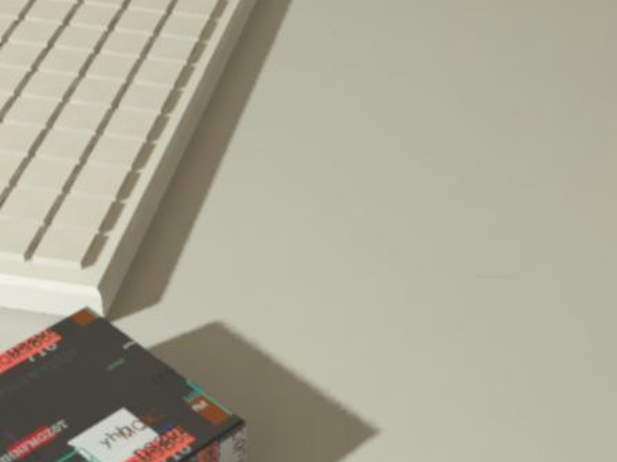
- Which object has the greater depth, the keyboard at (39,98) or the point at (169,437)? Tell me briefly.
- The keyboard at (39,98) is the more distant one.
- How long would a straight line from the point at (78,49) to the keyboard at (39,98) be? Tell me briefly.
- Around 3.8 cm.
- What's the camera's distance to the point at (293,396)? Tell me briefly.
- Its depth is about 43.2 cm.
